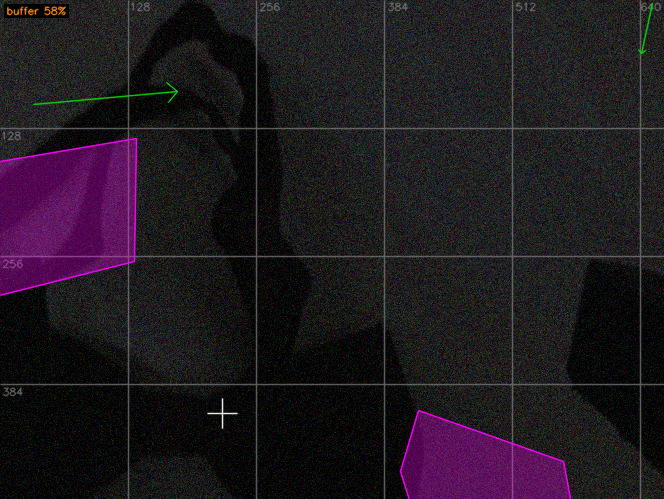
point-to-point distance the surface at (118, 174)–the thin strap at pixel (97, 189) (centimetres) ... 0.7
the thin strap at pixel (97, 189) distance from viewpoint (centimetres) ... 14.0
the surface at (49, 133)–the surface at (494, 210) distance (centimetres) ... 12.3
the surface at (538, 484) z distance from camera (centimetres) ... 16.5
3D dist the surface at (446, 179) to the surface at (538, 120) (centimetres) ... 3.1
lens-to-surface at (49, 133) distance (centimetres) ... 13.8
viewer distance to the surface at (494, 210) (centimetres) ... 16.0
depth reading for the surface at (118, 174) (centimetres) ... 14.2
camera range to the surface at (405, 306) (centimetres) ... 15.6
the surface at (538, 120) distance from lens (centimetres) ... 16.1
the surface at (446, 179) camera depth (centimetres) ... 15.7
